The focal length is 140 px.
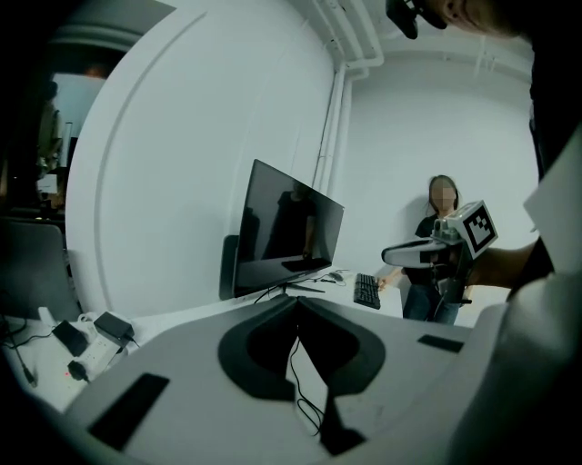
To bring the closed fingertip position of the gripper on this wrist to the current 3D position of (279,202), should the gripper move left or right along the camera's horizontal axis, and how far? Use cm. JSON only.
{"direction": "left", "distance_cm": 4.8}

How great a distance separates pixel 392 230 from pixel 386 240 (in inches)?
3.56

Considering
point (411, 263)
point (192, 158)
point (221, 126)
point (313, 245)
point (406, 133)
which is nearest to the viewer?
point (411, 263)

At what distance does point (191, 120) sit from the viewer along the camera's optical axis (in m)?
0.300

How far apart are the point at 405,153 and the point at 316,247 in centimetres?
113.0

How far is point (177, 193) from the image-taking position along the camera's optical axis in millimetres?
334

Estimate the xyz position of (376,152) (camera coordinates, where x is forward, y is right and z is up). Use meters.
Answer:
(1.025, 0.742, 0.708)

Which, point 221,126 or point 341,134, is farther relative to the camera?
point 341,134

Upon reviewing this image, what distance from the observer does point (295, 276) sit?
0.540 meters

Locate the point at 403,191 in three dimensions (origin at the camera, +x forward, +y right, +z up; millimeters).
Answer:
(896, 872, 314)

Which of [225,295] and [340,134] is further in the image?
[340,134]

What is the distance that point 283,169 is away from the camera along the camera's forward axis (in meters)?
0.667

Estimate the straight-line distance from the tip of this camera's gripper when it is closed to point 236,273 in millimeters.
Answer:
275

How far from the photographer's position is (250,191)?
0.313m

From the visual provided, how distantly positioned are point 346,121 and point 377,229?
1003 millimetres

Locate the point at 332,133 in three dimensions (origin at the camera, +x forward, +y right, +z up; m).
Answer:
(0.855, 0.284, 0.712)

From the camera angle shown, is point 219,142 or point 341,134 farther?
point 341,134

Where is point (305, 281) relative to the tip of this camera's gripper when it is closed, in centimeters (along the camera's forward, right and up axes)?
(65.3, 6.0, -23.9)

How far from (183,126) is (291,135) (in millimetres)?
530

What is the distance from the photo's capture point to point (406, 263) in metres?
0.180

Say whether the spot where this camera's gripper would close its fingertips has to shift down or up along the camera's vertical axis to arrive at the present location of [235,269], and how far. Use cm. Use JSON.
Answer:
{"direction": "down", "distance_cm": 4.5}

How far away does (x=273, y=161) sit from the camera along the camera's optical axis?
0.606 meters

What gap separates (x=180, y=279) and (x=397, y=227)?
1.329m

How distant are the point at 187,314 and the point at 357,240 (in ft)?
3.931

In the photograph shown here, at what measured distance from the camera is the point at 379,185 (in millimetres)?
1013

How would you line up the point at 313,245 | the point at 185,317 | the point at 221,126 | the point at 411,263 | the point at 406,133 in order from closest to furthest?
the point at 411,263 < the point at 185,317 < the point at 221,126 < the point at 313,245 < the point at 406,133

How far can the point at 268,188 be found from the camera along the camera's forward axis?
35.1cm
